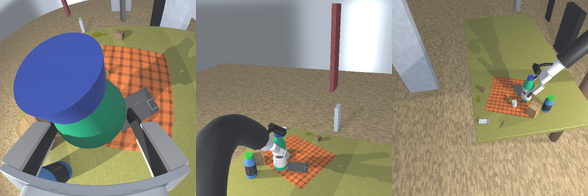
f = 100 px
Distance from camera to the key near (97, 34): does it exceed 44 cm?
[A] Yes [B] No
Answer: [B]
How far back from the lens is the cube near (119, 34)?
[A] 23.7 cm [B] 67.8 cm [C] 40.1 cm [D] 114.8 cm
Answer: [A]
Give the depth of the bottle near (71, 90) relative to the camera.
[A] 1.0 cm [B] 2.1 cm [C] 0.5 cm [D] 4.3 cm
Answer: [B]
